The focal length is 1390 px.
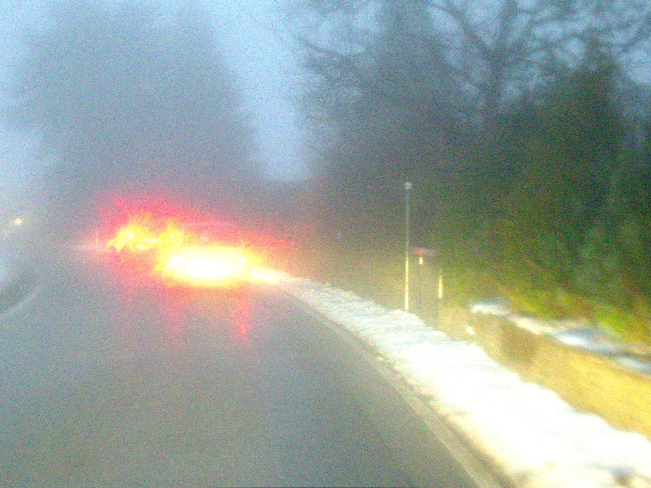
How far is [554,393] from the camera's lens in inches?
439

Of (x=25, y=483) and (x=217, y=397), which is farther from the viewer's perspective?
(x=217, y=397)

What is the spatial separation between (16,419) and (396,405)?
316 centimetres

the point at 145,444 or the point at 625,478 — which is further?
the point at 145,444

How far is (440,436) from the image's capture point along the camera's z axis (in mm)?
10187

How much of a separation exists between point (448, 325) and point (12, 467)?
9.25 m

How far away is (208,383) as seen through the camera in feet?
43.0

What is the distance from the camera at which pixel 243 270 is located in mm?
26984

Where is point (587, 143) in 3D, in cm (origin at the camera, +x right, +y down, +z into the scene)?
(231, -88, 1233)

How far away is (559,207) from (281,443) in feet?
12.3

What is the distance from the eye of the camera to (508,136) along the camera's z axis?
54.7ft

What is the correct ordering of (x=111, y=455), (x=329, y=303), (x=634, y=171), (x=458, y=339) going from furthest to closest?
(x=329, y=303) → (x=458, y=339) → (x=634, y=171) → (x=111, y=455)

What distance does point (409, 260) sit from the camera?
20606mm

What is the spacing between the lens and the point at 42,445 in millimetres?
9534

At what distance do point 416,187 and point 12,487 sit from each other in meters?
13.1

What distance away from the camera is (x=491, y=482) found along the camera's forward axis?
830cm

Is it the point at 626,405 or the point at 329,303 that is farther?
the point at 329,303

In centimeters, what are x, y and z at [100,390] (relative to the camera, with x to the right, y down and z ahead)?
(-201, 130, 1244)

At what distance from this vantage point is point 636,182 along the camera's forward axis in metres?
9.80

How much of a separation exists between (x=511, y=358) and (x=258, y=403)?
3029 mm

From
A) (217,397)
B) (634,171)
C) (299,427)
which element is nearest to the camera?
(634,171)

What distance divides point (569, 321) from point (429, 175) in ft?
16.8

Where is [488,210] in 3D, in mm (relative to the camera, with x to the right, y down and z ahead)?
(1871, -377, 16029)
